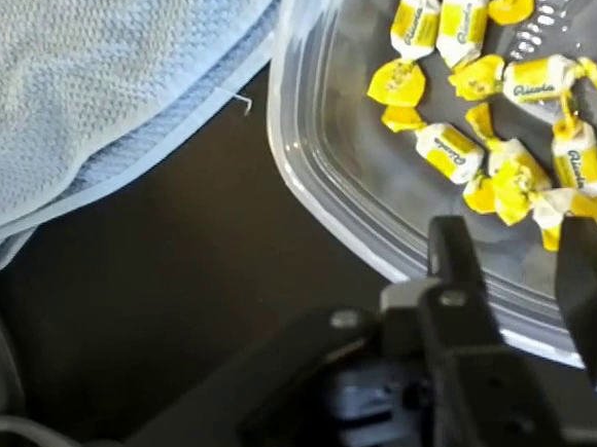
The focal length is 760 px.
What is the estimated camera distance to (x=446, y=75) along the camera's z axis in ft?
0.92

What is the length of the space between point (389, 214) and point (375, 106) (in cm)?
4.9

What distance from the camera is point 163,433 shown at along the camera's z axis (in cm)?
9.7

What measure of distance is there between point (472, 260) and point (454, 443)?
0.06m

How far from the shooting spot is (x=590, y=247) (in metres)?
0.14

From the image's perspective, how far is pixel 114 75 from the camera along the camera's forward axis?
0.35 meters

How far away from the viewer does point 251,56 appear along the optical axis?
1.050ft

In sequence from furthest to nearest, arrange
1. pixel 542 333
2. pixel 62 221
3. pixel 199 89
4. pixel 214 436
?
pixel 62 221, pixel 199 89, pixel 542 333, pixel 214 436

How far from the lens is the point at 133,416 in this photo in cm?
42.2

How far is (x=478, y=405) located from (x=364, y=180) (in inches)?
7.52

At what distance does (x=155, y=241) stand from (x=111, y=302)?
1.95 inches

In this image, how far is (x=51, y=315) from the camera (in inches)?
17.06

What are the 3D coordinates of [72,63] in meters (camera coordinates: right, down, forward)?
(-0.102, -0.074, 0.356)

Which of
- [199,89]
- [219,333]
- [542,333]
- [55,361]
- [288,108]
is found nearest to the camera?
[542,333]

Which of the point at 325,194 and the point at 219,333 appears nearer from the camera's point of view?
the point at 325,194

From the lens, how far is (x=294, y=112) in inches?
10.17

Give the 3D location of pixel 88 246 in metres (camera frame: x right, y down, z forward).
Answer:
(-0.108, 0.011, 0.405)

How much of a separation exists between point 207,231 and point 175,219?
1.9 cm

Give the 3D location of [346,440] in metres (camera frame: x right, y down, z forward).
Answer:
(0.008, 0.035, 0.122)

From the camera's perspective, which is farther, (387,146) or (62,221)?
(62,221)

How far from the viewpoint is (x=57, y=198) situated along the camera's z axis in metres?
0.39

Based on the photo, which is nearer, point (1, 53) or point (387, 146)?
point (387, 146)

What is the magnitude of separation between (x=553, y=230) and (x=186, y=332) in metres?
0.20
